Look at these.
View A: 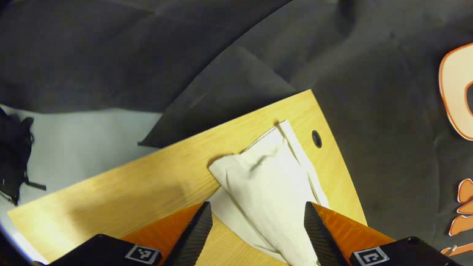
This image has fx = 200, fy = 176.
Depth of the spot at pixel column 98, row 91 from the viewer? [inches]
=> 18.0
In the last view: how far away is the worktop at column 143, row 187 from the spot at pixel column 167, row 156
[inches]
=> 1.9
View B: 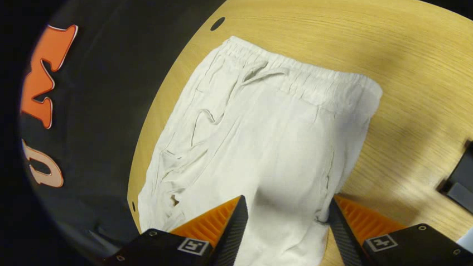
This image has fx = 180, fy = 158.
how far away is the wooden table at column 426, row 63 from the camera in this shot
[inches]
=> 3.2
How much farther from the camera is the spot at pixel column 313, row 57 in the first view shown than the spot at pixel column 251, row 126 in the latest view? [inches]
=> 11.2
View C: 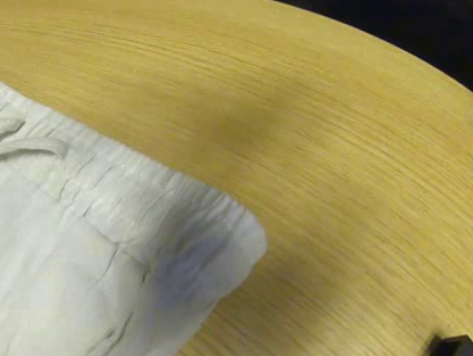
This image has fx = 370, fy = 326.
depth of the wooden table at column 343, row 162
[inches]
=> 7.2
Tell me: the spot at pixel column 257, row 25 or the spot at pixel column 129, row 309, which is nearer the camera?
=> spot at pixel column 129, row 309
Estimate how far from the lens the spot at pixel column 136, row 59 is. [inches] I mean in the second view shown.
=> 18.5
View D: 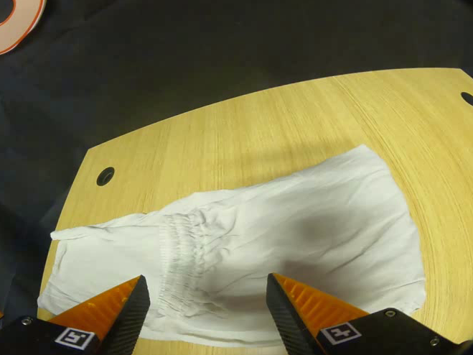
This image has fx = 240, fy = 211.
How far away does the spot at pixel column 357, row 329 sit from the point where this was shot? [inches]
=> 2.6
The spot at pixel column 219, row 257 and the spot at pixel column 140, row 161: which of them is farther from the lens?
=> spot at pixel column 140, row 161
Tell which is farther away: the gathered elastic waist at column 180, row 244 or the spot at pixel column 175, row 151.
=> spot at pixel column 175, row 151
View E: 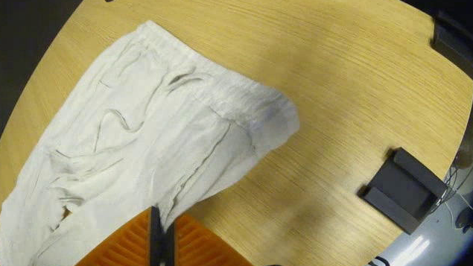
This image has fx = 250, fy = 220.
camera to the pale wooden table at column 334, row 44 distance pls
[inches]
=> 9.2
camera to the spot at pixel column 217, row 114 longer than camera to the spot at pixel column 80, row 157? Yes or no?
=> No.
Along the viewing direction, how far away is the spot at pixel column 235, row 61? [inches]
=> 10.5
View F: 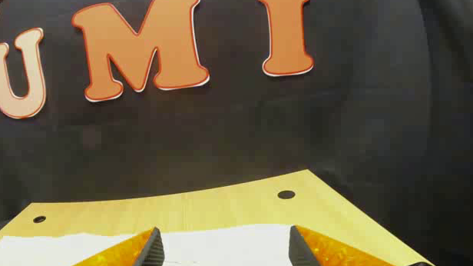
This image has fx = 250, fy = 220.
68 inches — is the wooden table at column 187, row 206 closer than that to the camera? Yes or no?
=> Yes.
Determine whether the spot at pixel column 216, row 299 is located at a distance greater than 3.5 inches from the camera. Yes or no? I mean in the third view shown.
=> Yes.
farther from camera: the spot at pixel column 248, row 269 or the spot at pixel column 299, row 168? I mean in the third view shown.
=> spot at pixel column 299, row 168
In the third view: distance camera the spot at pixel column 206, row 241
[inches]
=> 5.8
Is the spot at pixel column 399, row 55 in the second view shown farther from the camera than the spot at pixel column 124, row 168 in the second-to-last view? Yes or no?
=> No.
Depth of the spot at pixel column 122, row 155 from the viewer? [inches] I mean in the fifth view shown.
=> 10.3
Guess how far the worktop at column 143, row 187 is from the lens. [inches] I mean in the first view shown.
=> 6.8
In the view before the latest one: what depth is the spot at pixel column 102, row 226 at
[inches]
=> 9.6
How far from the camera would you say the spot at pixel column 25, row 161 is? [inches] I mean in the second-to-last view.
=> 14.2
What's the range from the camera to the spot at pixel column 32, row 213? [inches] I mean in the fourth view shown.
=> 23.3
